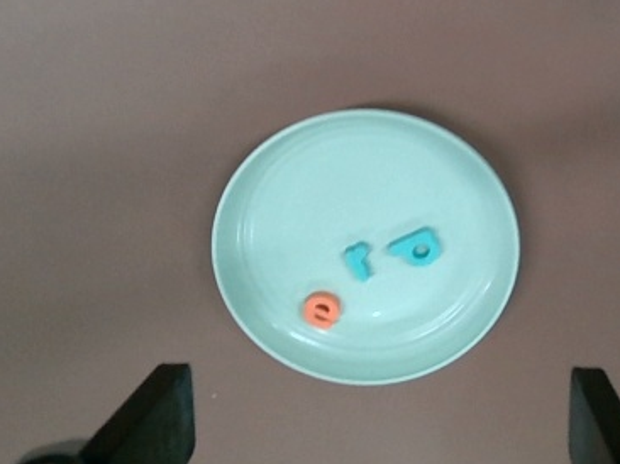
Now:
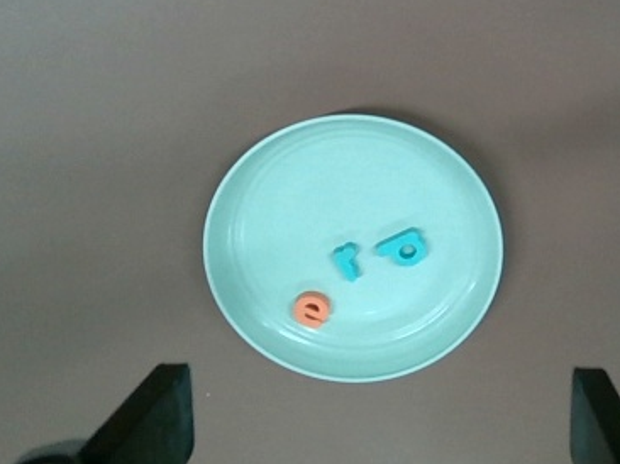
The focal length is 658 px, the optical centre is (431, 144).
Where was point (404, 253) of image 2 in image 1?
[417, 252]
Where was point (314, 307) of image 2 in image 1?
[324, 307]
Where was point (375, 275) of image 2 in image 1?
[387, 275]
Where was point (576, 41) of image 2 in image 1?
[597, 36]
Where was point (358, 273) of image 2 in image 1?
[369, 273]
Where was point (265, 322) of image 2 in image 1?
[273, 323]
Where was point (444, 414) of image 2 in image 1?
[456, 417]
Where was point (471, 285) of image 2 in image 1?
[486, 286]
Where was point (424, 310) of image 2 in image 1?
[437, 311]
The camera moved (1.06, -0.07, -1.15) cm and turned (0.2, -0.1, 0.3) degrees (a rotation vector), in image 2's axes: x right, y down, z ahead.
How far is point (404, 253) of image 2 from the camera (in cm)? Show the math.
Match in image 1: (417, 252)
Lens distortion: small
Without the rotation = (417, 252) rotated by (-0.2, 0.1, -0.3) degrees = (419, 254)
Shift in x = 419 - 404 = 15 px
Pixels from centre = 419 - 431 = -12 px
Depth = (focal length * move right - pixels from centre * move ahead) / shift = (658 * 1.06 - (-12) * (-1.15)) / 15 = (697.48 - 13.8) / 15 = 683.68 / 15 = 45.6 cm
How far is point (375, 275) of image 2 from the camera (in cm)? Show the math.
Match in image 1: (387, 275)
Lens distortion: small
Without the rotation = (387, 275) rotated by (-0.2, 0.1, -0.3) degrees = (389, 278)
Shift in x = 389 - 375 = 14 px
Pixels from centre = 389 - 431 = -42 px
Depth = (focal length * move right - pixels from centre * move ahead) / shift = (658 * 1.06 - (-42) * (-1.15)) / 14 = (697.48 - 48.3) / 14 = 649.18 / 14 = 46.4 cm
